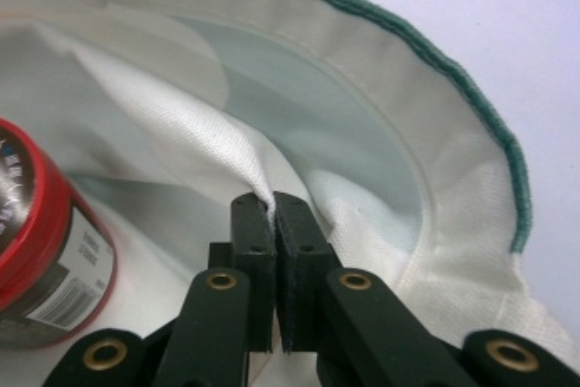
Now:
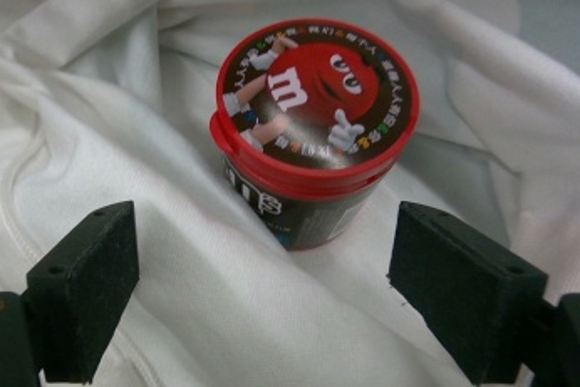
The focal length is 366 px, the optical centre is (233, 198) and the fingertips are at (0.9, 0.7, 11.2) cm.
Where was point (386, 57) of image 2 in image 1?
[14, 150]
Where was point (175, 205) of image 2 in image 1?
out of view
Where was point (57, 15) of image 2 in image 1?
out of view
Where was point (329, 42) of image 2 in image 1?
out of view
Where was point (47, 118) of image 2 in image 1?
out of view
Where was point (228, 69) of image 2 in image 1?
out of view
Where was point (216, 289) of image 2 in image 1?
out of view
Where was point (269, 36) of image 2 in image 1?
out of view
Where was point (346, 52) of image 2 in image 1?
out of view
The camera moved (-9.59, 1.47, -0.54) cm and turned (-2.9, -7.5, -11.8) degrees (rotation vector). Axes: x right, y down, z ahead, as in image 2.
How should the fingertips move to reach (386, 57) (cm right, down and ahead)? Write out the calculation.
In image 1: (14, 150)
Lens distortion: small
Without the rotation = (14, 150) rotated by (2.9, 7.5, 11.8) degrees = (88, 98)
Shift in x = 88 - 386 = -298 px
Pixels from centre = 88 - 233 = -145 px
Depth = (focal length * move right - pixels from centre * move ahead) / shift = (366 * (-9.59) - (-145) * (-0.54)) / (-298) = (-3509.94 - 78.3) / (-298) = -3588.24 / (-298) = 12.0 cm
Right of the camera = (x - centre x) * depth / focal length = (386 - 233) * 12.0 / 366 = 5.0 cm
Down from the camera = (y - centre y) * depth / focal length = (57 - 198) * 12.0 / 366 = -4.6 cm
Offset = (right, down, depth) - fingertips = (5.0, -4.6, 12.0) - (0.9, 0.7, 11.2) = (4.1, -5.3, 0.8) cm
Would closing now pinch that exact spot? no
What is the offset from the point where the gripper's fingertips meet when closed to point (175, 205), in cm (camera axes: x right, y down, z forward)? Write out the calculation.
In image 1: out of view, so can't triangulate
Depth by eye ≈ 10.3 cm
Right of the camera = (x - centre x) * depth / focal length = (175 - 233) * 10.3 / 366 = -1.6 cm
Down from the camera = (y - centre y) * depth / focal length = (205 - 198) * 10.3 / 366 = 0.2 cm
Offset = (right, down, depth) - fingertips = (-1.6, 0.2, 10.3) - (0.9, 0.7, 11.2) = (-2.5, -0.5, -0.9) cm
Would closing now pinch that exact spot? maybe
